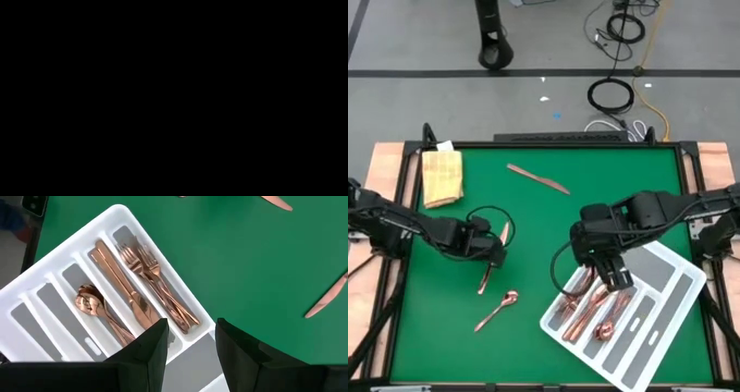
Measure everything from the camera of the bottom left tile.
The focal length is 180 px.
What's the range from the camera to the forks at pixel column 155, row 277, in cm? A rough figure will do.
32
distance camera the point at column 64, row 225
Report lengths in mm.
322
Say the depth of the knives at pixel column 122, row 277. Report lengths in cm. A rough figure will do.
32
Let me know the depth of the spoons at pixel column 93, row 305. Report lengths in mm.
307
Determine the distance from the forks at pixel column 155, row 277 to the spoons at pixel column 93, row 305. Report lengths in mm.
119
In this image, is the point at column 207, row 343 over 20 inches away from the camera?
No
